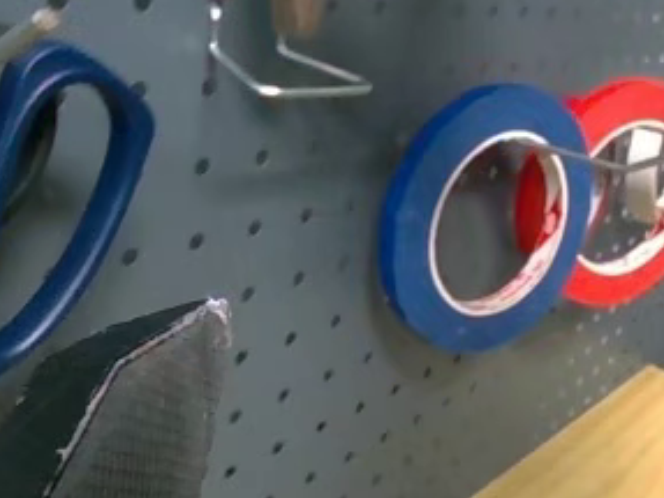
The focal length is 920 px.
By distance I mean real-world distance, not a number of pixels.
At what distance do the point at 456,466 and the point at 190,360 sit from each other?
43.1 centimetres

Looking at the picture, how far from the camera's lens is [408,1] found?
1.091 ft

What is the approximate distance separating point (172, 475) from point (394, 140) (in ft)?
0.90

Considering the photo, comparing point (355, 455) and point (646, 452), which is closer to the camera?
point (355, 455)

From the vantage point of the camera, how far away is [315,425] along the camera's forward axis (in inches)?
15.42

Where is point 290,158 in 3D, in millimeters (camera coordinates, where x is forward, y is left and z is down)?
(318, 13, -31)

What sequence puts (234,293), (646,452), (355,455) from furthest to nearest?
(646,452)
(355,455)
(234,293)

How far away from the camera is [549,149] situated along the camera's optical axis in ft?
1.25

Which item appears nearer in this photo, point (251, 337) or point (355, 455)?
point (251, 337)

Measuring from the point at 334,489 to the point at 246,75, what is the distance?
0.718 ft

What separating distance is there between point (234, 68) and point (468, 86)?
0.13 meters

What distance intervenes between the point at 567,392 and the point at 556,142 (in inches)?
9.96

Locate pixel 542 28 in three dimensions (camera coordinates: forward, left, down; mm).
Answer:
(406, -95, -100)

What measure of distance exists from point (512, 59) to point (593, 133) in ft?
0.18

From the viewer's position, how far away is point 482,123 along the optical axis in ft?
1.16

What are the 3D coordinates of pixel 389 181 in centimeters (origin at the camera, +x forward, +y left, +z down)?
(35.3, -2.3, -2.6)

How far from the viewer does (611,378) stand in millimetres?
635

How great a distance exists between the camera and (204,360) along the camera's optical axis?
100mm

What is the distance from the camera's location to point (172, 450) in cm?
9.0

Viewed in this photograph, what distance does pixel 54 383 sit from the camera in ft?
0.26

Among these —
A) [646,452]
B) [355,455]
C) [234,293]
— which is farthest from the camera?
[646,452]

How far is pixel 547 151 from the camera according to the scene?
0.38m
